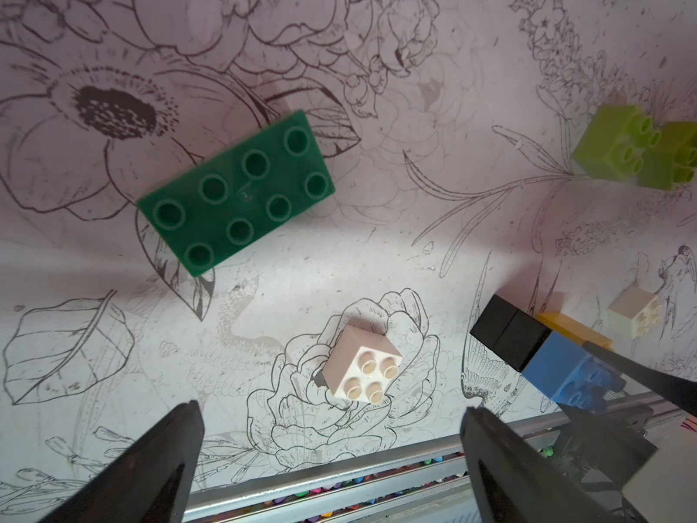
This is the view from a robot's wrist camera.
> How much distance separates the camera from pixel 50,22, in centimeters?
approx. 8.2 cm
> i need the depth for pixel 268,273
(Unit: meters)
approx. 0.138 m
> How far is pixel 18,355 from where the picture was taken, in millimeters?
approx. 108 mm
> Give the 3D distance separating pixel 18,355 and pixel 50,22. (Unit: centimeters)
approx. 11.2 cm
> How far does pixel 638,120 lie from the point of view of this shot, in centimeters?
approx. 17.1 cm
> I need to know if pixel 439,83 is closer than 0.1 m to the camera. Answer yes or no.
no
